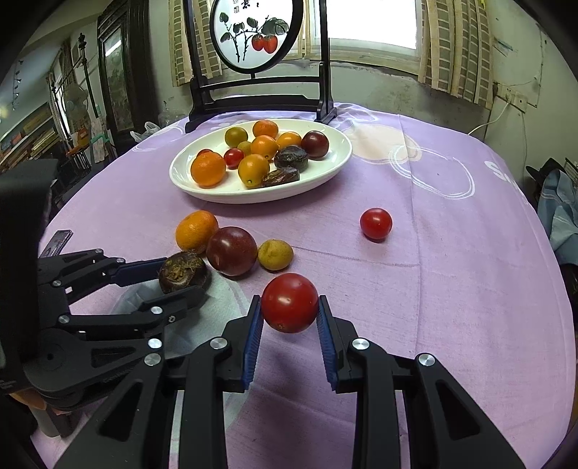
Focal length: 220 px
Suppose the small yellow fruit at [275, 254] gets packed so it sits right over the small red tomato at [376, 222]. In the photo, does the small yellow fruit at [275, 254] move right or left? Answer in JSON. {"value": "right"}
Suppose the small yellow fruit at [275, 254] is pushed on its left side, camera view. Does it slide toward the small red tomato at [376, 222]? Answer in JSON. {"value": "yes"}
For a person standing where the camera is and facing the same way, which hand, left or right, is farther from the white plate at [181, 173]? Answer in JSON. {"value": "right"}
